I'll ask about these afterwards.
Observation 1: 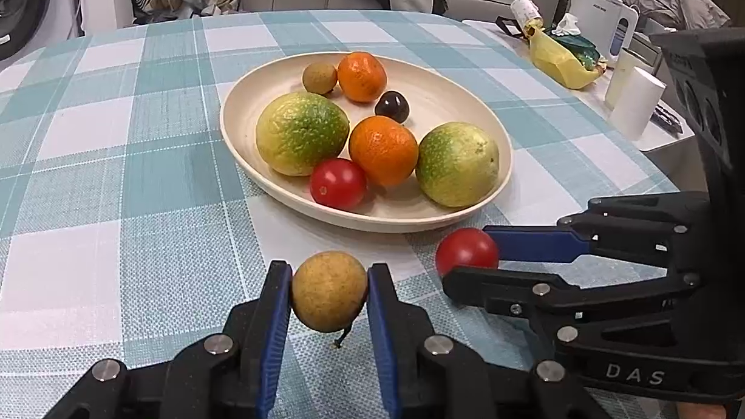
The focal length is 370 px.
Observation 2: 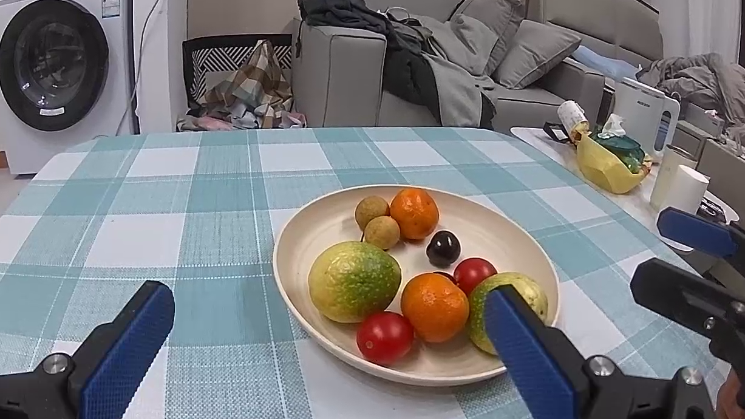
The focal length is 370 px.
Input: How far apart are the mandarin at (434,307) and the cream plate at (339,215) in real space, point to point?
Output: about 13.9 cm
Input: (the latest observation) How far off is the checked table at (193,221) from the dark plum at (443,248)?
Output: about 20.2 cm
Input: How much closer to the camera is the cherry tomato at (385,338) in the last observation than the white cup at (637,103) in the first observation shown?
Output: 32.2 cm
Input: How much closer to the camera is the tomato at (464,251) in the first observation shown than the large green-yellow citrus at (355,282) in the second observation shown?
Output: 2.6 cm
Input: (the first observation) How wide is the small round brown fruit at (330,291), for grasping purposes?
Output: about 2.4 cm
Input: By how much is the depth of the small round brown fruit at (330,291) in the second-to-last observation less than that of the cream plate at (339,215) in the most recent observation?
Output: 19.7 cm
